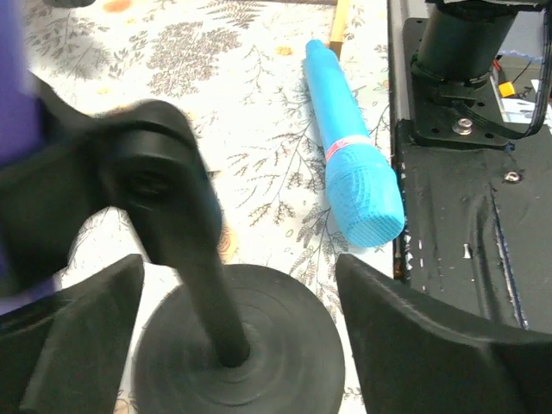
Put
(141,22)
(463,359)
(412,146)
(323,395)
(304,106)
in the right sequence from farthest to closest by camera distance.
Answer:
(141,22)
(304,106)
(412,146)
(323,395)
(463,359)

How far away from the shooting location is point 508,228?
0.844ft

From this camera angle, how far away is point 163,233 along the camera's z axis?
0.10 m

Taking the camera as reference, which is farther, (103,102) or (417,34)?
(417,34)

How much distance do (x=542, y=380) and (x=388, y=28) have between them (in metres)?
0.45

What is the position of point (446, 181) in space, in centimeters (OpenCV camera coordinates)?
(12.5, -1.9, 28.4)

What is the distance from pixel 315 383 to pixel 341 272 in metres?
0.08

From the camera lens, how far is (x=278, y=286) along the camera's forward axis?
22.5 cm

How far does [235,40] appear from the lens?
1.368ft

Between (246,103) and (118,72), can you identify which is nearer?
(246,103)

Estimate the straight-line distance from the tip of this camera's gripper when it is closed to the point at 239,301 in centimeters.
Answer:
7.8

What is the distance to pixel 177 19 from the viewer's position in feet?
1.48

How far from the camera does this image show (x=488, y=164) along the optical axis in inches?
11.54

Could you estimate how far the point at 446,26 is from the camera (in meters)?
0.31

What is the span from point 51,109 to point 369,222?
0.18 metres

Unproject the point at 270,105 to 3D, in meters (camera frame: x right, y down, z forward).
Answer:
(-0.006, -0.093, 0.344)

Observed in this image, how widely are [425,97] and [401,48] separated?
0.10 metres

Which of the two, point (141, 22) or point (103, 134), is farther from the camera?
point (141, 22)

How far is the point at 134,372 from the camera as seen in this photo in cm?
19.5

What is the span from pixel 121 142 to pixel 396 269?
20.3cm

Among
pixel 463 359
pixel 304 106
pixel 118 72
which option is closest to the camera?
pixel 463 359

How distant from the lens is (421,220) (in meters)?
0.26

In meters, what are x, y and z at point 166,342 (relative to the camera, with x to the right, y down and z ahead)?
(-0.062, 0.077, 0.204)

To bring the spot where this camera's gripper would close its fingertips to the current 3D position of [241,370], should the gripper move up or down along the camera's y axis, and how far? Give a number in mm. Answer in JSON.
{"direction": "down", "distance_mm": 66}

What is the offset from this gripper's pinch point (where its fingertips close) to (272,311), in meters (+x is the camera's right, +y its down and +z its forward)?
(0.012, 0.040, 0.066)

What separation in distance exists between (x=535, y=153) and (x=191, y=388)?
29.8cm

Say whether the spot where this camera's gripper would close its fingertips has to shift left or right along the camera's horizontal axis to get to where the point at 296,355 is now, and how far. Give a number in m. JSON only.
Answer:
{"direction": "right", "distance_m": 0.025}
